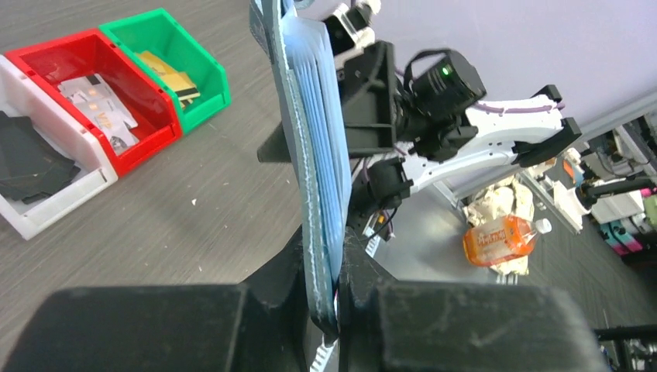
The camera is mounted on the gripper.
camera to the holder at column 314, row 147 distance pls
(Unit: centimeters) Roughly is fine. 9 cm.
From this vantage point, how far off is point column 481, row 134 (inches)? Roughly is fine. 17 in.
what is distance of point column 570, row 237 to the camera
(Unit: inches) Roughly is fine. 140 in.
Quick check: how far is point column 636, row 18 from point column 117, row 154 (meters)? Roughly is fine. 0.88 m.
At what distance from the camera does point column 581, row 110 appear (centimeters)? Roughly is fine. 69 cm.
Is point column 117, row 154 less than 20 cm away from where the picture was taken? No.
